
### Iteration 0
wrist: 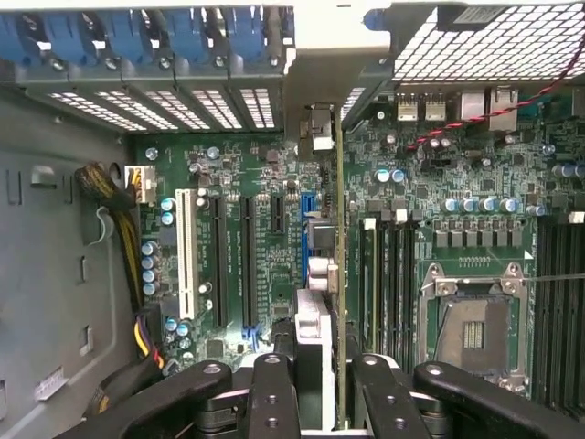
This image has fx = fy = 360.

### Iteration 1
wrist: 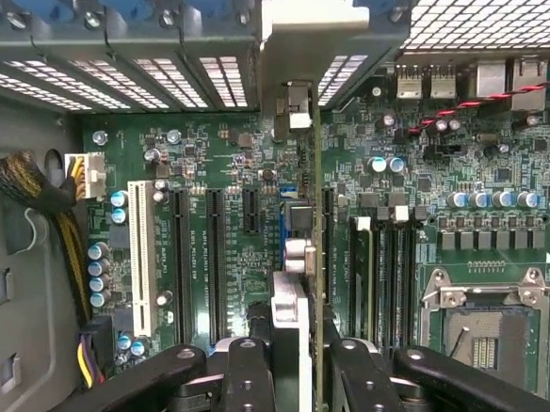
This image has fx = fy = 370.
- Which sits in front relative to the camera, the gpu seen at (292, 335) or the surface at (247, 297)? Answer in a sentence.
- In the comparison between the gpu seen at (292, 335) and the surface at (247, 297), the closer to the camera is the gpu seen at (292, 335).
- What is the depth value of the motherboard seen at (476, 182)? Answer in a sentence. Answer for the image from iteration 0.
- The motherboard seen at (476, 182) lies at roughly 24.7cm from the camera.
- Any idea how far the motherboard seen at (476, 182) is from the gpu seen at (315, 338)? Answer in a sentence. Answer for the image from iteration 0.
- In the real scene, the motherboard seen at (476, 182) and the gpu seen at (315, 338) are separated by 18.8cm, point to point.
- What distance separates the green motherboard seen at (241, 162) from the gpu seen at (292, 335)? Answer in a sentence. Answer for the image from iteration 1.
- The distance of the green motherboard seen at (241, 162) from the gpu seen at (292, 335) is about 11.8cm.
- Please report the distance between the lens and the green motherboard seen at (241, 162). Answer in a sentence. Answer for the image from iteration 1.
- From the lens, the green motherboard seen at (241, 162) is about 21.0cm away.
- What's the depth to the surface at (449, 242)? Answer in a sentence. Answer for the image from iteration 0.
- Seen from the camera, the surface at (449, 242) lies at a depth of 24.7cm.
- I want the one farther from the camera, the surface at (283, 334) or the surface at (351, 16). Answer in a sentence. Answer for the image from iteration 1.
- Of the surface at (283, 334) and the surface at (351, 16), the more distant from the viewpoint is the surface at (283, 334).
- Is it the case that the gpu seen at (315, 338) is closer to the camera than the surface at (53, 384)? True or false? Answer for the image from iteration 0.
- True
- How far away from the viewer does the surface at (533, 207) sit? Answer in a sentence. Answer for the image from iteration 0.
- Relative to the camera, the surface at (533, 207) sits at a depth of 24.3cm.
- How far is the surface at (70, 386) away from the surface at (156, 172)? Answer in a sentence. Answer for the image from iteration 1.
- The vector from the surface at (70, 386) to the surface at (156, 172) has a length of 12.8cm.
